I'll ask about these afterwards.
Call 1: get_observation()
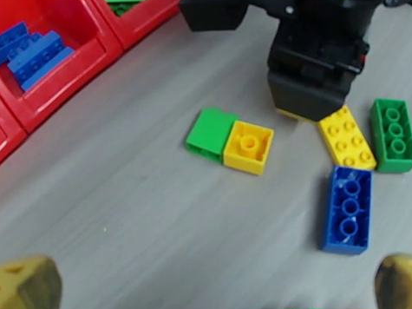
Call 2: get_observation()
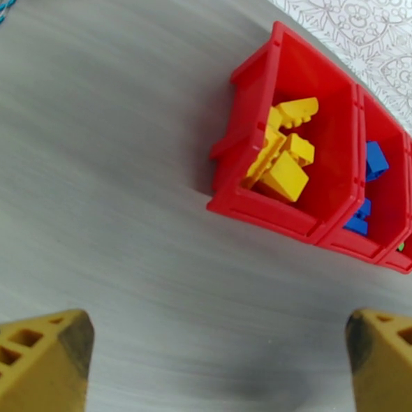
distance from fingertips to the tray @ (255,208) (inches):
6.2
